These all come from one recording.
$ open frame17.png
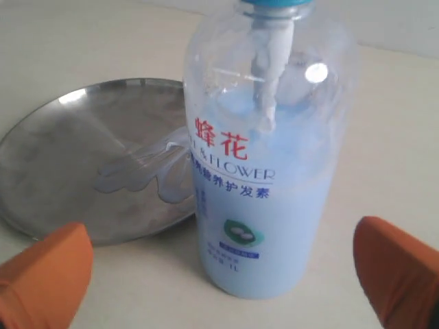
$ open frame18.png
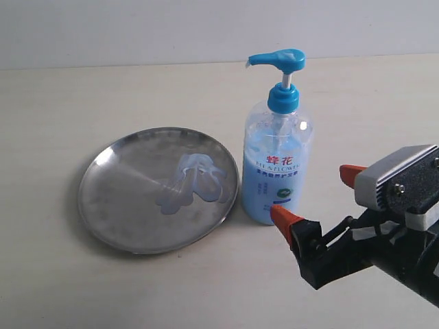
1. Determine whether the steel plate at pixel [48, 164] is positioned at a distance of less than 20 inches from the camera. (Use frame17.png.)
yes
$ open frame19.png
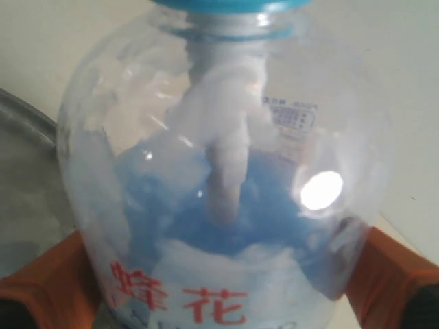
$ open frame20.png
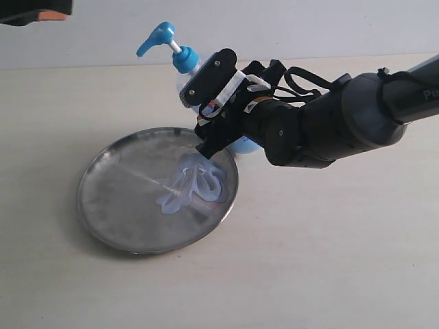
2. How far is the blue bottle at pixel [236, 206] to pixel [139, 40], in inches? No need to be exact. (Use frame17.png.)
Around 20 inches, point to point.
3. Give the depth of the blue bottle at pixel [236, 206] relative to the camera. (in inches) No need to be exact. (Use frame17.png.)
I'd estimate 7 inches.
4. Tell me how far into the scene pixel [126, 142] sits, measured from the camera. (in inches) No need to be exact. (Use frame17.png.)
The depth is 15 inches.
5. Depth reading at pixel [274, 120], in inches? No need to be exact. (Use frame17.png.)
It's 6 inches away.
